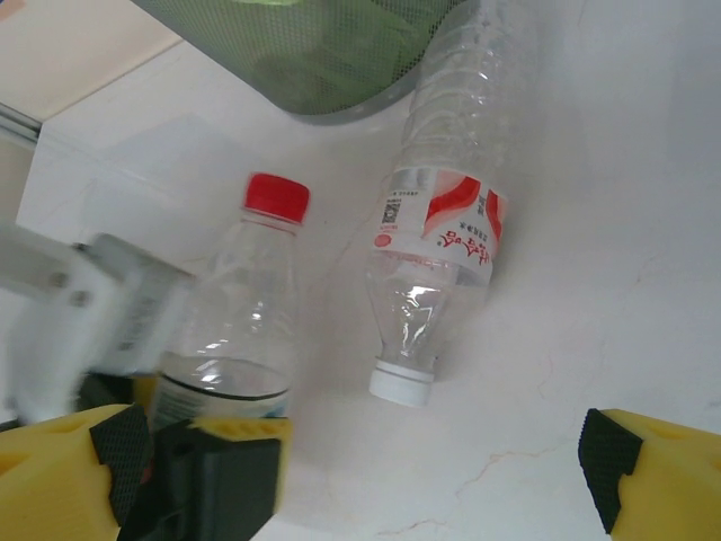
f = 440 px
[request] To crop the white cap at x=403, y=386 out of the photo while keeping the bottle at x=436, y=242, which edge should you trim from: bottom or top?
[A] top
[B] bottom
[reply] [B] bottom
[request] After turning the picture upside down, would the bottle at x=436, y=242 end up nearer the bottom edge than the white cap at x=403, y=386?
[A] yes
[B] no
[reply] [A] yes
